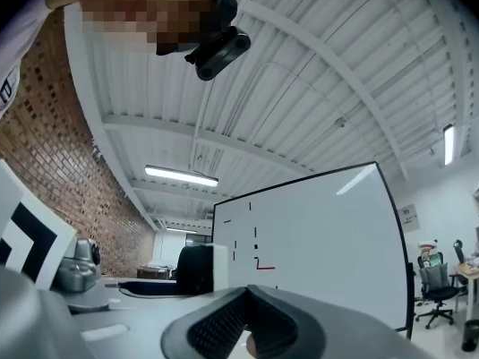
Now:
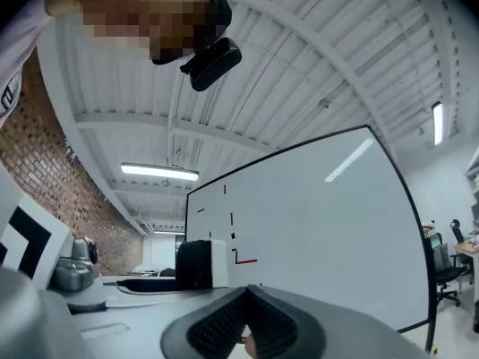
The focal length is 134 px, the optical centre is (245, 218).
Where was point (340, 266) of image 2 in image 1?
[338, 277]
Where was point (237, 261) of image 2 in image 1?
[258, 267]
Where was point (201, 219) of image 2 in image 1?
[227, 229]
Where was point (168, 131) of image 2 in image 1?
[194, 140]
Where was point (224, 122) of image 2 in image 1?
[245, 134]
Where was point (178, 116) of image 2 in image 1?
[203, 126]
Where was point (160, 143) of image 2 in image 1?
[183, 149]
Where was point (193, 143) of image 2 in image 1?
[215, 152]
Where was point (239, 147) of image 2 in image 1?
[257, 158]
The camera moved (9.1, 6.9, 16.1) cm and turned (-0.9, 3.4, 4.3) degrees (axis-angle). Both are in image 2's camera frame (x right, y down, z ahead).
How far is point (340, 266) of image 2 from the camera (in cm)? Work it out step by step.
Same point in image 1: (338, 277)
Lens distortion: too large to triangulate
Depth ≈ 41.6 cm
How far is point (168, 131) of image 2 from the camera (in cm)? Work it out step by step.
Same point in image 1: (194, 140)
Lens distortion: too large to triangulate
Depth ≈ 132.3 cm
